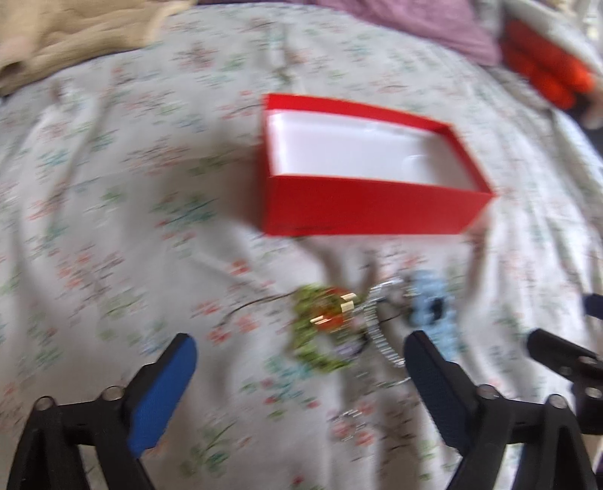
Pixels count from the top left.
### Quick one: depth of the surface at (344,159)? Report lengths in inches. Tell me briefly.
Roughly 7.5 in.

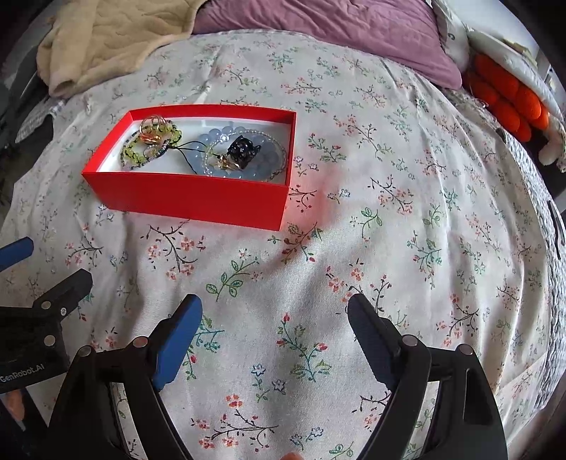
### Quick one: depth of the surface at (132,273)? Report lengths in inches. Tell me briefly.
Roughly 6.0 in.

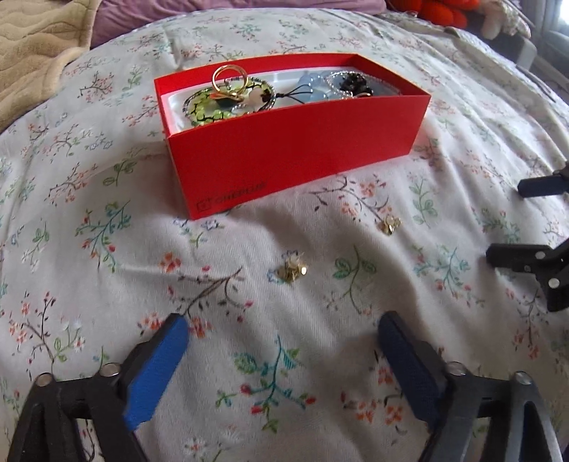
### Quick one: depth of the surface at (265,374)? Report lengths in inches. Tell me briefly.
Roughly 4.0 in.

